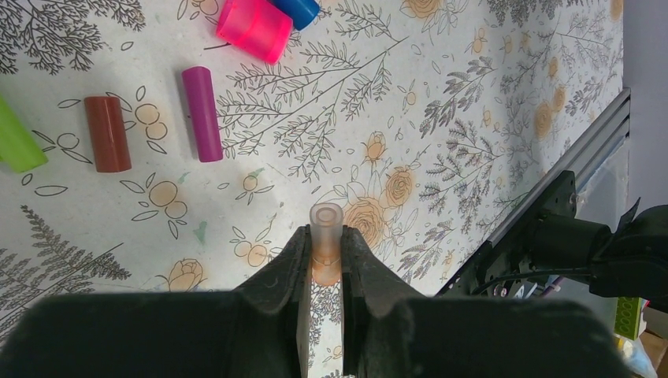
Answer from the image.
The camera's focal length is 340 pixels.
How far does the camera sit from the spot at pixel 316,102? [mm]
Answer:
198 millimetres
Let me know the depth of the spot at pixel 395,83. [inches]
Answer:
9.1 inches
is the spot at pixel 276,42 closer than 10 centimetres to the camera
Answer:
No
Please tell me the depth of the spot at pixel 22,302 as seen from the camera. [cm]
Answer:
13.5 centimetres
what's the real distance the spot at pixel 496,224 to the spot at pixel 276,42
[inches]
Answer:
11.0 inches
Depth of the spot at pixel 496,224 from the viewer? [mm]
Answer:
341 millimetres
